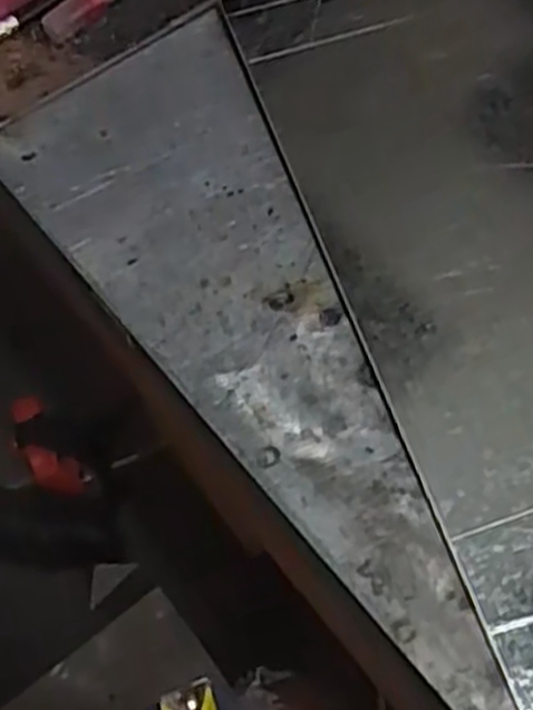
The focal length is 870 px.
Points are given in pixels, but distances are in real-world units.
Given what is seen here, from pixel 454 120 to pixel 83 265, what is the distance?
16.4 cm

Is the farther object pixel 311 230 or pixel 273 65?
pixel 273 65

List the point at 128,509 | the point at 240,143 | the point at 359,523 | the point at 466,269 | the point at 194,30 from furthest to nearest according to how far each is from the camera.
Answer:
the point at 128,509 > the point at 194,30 > the point at 240,143 > the point at 466,269 > the point at 359,523

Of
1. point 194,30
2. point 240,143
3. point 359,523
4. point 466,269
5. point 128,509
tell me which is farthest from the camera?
point 128,509

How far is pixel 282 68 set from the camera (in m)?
0.382

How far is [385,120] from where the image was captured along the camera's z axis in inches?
14.31

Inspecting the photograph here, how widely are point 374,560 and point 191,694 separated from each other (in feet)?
0.223

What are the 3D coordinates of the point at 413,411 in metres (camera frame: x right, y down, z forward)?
(0.052, 0.019, 0.304)

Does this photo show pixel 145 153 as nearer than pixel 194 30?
Yes

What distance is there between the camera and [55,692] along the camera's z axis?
2.953 feet

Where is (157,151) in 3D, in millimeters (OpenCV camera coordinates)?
(-46, -88, 369)

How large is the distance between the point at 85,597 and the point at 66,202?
2.228 ft

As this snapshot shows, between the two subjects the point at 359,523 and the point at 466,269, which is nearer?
the point at 359,523

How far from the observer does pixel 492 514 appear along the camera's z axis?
28.3 centimetres

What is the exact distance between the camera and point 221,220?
35.0cm

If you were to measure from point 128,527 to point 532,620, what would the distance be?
33.32 inches

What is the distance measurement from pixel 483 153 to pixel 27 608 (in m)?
0.767

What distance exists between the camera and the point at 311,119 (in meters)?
0.367

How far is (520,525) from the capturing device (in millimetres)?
280

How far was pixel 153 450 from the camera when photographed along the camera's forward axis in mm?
1026

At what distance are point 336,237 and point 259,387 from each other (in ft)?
0.230

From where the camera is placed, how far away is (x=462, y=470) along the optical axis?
29.0cm

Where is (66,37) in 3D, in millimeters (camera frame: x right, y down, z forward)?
(-96, -154, 413)
